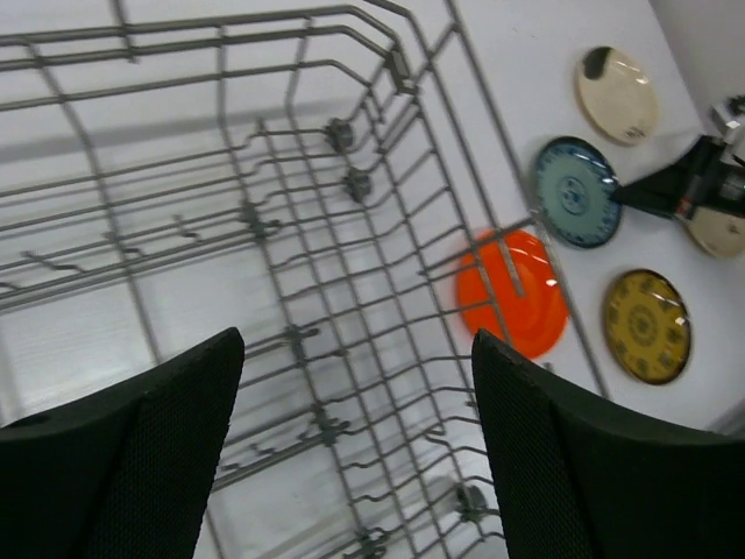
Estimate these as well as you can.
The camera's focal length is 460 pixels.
Pushing the orange plate at (537,317) from its right side in the image, would it travel toward the edge or the middle of the photo? the middle
To move the orange plate at (537,317) toward the middle of the image, do I slide it right or left? left
